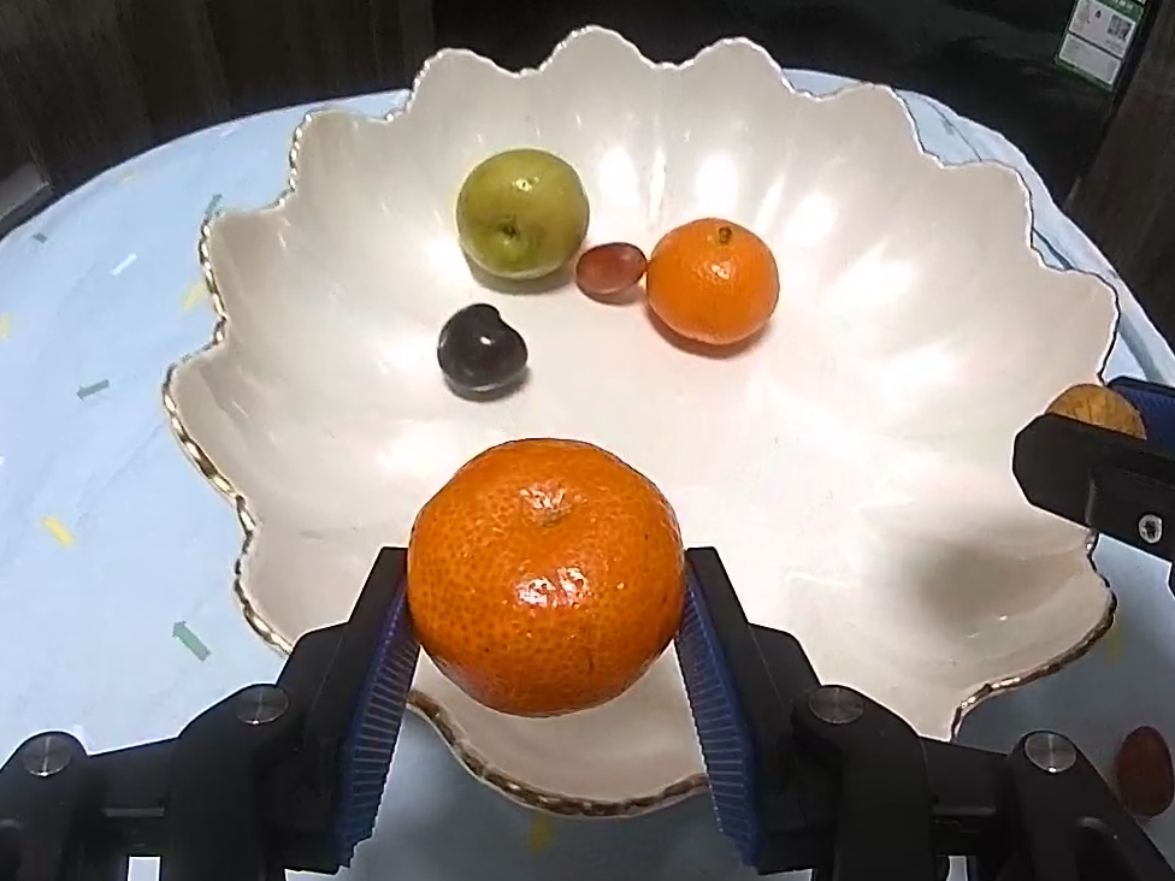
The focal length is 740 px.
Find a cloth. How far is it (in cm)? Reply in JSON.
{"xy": [75, 619], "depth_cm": 18.9}
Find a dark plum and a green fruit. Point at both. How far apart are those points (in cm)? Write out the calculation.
Dark plum: at (480, 348), depth ~ 23.0 cm
Green fruit: at (523, 213), depth ~ 24.6 cm
Offset across the image ~ 4.8 cm
Depth offset = 24.6 - 23.0 = 1.6 cm
Total distance = sqrt(offset across the image**2 + depth offset**2) = sqrt(4.8**2 + 1.6**2) = 5.1 cm
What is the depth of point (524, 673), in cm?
9.5
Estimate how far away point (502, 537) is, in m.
0.10
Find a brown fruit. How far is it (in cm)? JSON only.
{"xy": [1094, 406], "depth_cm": 11.7}
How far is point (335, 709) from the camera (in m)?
0.08
